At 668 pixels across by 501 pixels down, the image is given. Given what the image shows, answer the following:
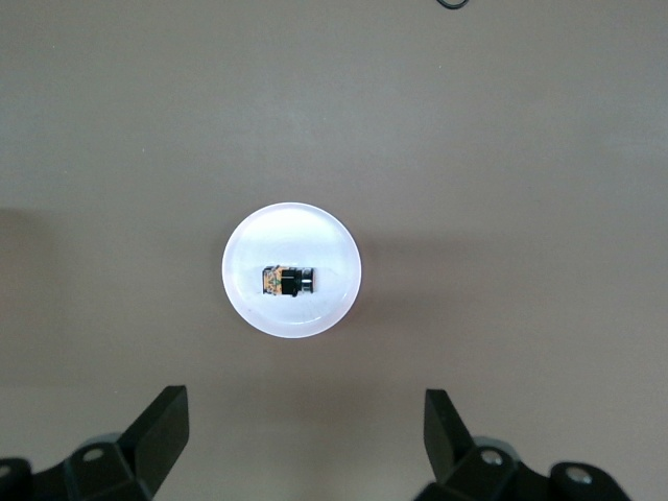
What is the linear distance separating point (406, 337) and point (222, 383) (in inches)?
10.76

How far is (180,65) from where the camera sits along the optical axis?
0.505 m

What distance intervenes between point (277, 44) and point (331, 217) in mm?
227

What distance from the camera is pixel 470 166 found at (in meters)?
0.533

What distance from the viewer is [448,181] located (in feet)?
1.758

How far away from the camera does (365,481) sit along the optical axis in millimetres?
612

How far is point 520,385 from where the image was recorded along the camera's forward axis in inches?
23.12

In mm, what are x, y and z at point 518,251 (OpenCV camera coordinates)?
(250, -2, 553)

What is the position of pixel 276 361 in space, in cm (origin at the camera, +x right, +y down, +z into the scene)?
(-8.7, 15.7, 57.9)

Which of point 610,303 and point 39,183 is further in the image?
point 610,303

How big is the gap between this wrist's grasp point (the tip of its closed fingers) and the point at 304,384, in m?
0.443

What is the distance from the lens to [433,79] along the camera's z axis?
0.512 m

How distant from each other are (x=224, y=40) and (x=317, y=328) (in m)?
0.391

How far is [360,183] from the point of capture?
53.5cm

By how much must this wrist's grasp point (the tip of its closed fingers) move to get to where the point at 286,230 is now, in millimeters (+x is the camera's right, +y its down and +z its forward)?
(-56, -89, 380)

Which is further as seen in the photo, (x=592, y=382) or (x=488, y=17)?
(x=592, y=382)

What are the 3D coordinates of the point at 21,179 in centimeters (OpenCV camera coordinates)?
(-41.6, -9.7, 52.8)

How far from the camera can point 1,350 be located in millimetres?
569

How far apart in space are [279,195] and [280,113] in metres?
0.105

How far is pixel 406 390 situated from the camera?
0.588m

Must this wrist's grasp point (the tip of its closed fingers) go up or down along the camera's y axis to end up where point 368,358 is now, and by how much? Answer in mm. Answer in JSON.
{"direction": "down", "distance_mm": 93}

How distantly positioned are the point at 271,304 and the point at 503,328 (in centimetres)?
32.9

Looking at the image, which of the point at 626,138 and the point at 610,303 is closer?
the point at 626,138

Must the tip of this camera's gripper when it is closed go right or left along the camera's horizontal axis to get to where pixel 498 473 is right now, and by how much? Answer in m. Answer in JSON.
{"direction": "right", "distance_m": 0.051}

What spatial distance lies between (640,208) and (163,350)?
0.691m
